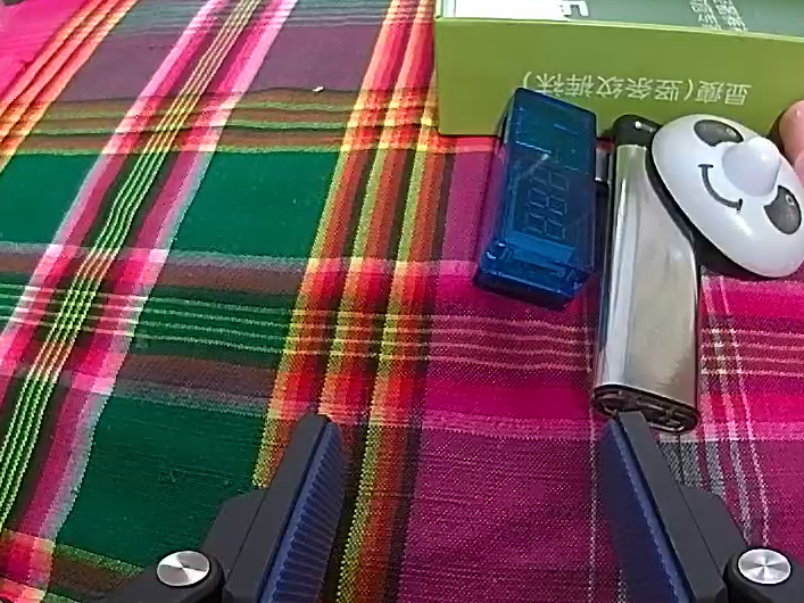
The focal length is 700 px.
Question: how wide is the translucent blue USB meter, more than 4 centimeters? (yes/no)
Answer: No

